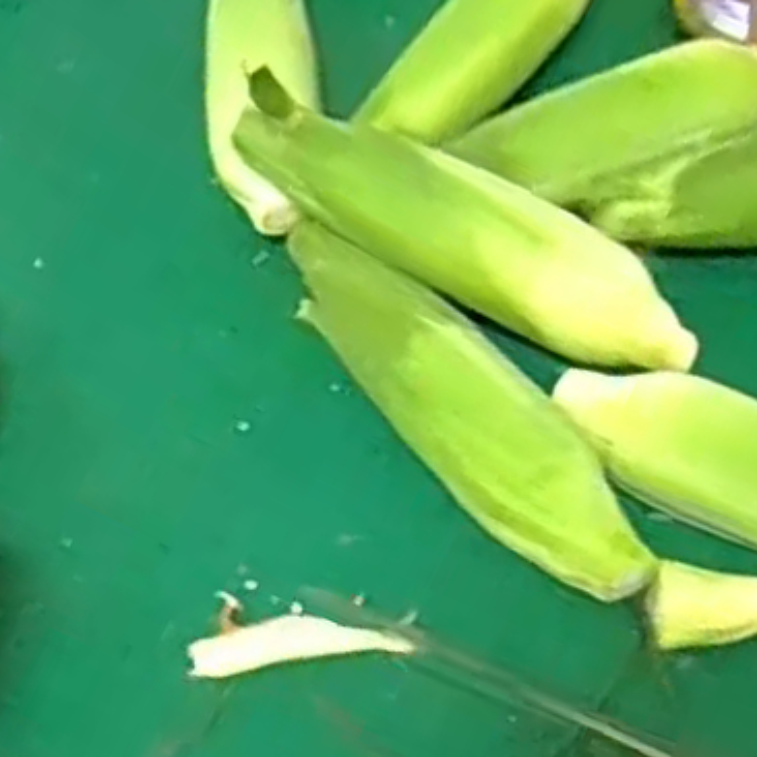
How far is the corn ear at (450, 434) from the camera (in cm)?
58.8
